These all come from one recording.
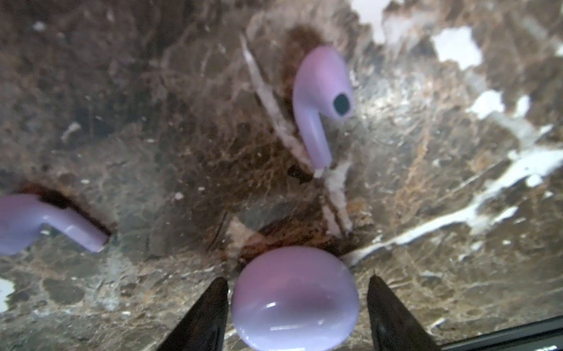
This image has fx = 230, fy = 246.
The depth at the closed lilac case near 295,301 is 0.081 meters.
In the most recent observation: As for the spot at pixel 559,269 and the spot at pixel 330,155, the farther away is the spot at pixel 559,269.
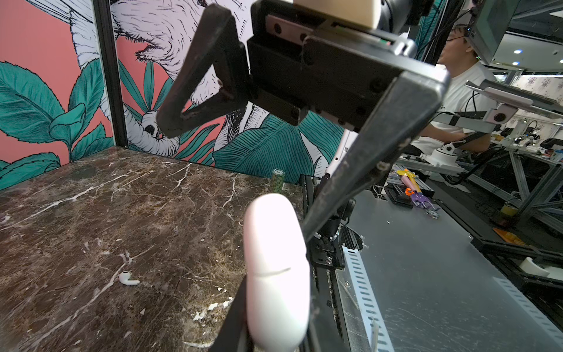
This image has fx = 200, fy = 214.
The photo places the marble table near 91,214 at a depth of 0.436 meters.
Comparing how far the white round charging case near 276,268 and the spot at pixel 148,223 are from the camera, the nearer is the white round charging case near 276,268.
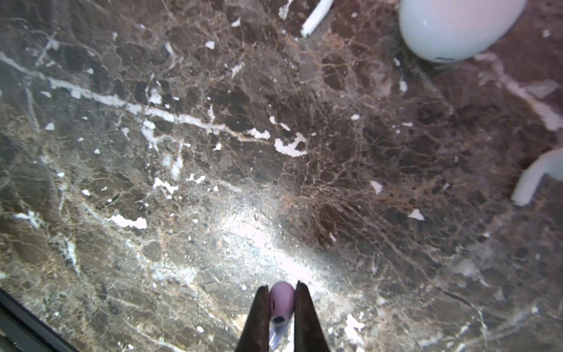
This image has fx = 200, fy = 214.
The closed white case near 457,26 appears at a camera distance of 0.089 meters.
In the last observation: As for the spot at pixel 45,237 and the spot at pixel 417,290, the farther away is the spot at pixel 45,237.
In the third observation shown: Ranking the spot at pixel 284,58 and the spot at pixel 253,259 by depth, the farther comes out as the spot at pixel 253,259.
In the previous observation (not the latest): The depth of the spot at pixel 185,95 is 0.117 meters.
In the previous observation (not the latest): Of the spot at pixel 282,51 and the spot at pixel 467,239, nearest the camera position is the spot at pixel 282,51.
